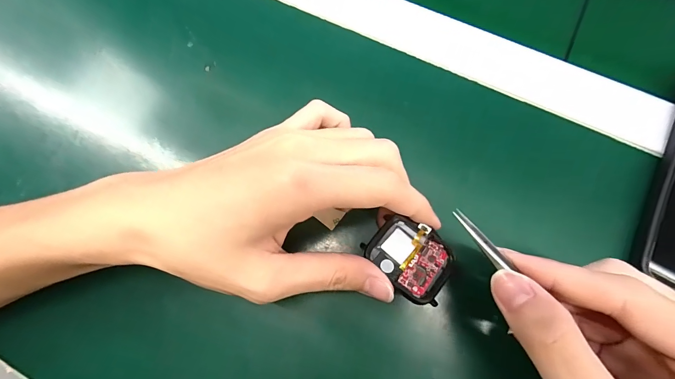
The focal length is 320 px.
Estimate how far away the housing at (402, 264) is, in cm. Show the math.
Opposite edges: (368, 242), (437, 306)
True size: about 5.2 cm
Size in the image = sqrt((437 - 368)^2 + (306 - 242)^2) = 94 px
Distance = focal length * true size / size in the image = 320 * 5.2 / 94 = 17.7 cm
